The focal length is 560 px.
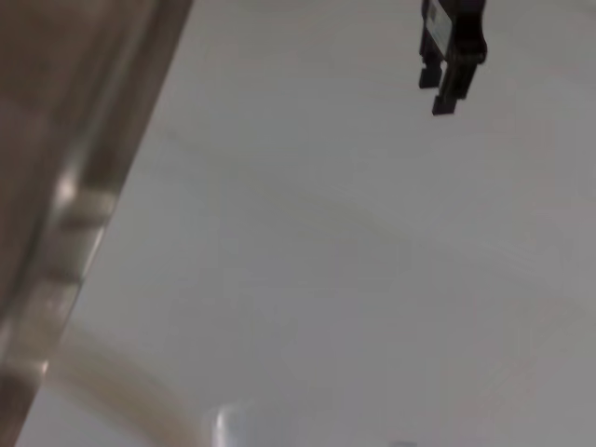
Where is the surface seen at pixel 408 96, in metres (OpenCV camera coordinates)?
(0.082, -0.101, 0.446)

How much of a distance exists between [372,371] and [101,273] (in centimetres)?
20.2

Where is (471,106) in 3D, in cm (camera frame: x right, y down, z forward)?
(13.3, -9.4, 45.0)

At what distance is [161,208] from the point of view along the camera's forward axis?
0.40 meters

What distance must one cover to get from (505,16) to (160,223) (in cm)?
32.0

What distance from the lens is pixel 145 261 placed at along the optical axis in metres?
0.40

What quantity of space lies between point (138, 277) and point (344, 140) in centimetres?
18.3

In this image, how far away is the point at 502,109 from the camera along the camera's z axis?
0.46m

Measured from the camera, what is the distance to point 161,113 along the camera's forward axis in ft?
1.36

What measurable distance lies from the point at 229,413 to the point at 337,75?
261 millimetres

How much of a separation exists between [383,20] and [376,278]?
20.3 cm

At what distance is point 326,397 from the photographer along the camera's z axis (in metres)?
0.40

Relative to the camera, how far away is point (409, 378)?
1.346 ft

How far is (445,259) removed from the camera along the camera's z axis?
16.96 inches

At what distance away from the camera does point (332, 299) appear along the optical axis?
412mm

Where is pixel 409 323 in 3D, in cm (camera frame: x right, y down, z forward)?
(7.8, 7.3, 41.8)

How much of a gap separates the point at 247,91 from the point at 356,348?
0.681 feet

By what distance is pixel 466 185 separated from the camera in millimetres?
444
